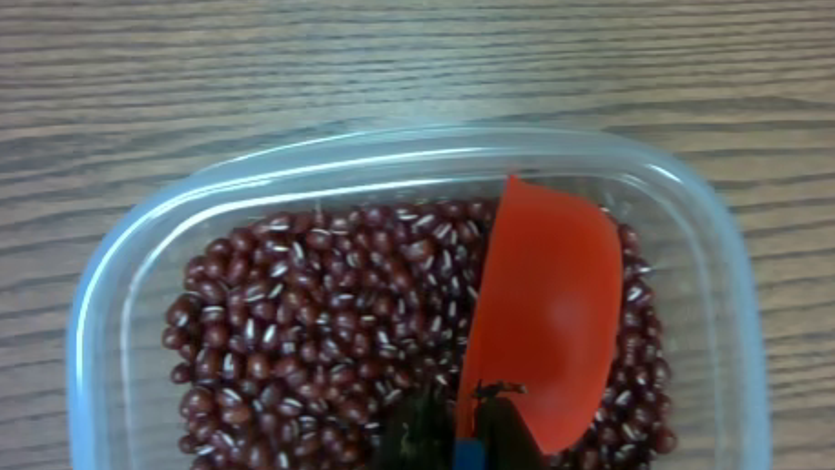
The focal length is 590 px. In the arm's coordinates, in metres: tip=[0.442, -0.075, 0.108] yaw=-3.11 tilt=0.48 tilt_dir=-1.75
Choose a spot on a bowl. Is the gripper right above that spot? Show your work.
Bowl: at (422, 163)
Going straight down, the gripper lands at: (449, 340)
Gap right in the picture ~ -0.009 m
Gap up in the picture ~ 0.047 m
Picture right, in the arm's axes = (cos(yaw), sin(yaw)) = (cos(-3.11), sin(-3.11)) = (-1.000, -0.032)
Picture up, in the arm's axes = (-sin(yaw), cos(yaw)) = (0.032, -1.000)
Move = gap right * picture right + gap up * picture up = -0.009 * (-1.000, -0.032) + 0.047 * (0.032, -1.000) = (0.011, -0.047) m
Target = tip + move = (0.442, -0.075) + (0.011, -0.047) = (0.453, -0.122) m
Distance to move = sqrt(0.011**2 + (-0.047)**2) = 0.048 m
Lined up (within 0.02 m)? 0.048 >= 0.02, so no
